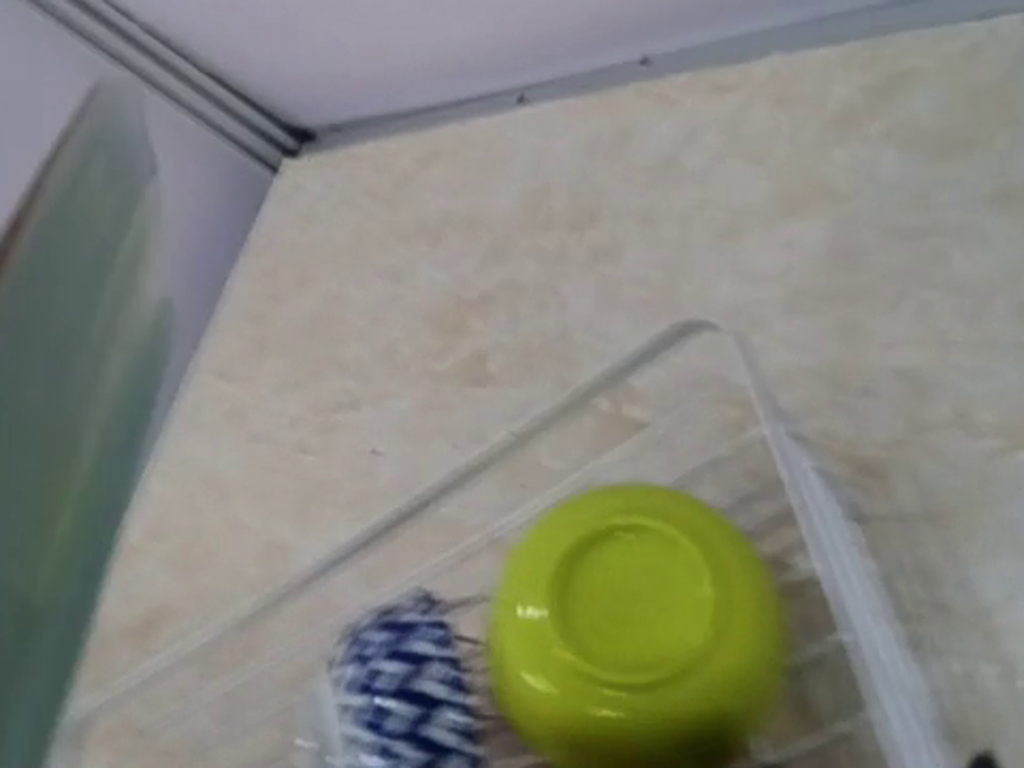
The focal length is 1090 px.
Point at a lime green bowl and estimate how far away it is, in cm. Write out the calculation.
Location: (634, 643)
Endpoints: (489, 651), (779, 614)
Apparent size = sqrt((779 - 489)^2 + (651 - 614)^2) = 292 px
True size ≈ 10.0 cm
Distance = focal length * true size / apparent size = 1090 * 10.0 / 292 = 37.3 cm
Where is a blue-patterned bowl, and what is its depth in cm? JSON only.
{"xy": [397, 675], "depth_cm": 38.2}
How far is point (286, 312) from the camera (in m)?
0.801
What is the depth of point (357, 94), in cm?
86.1
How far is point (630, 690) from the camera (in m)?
0.334
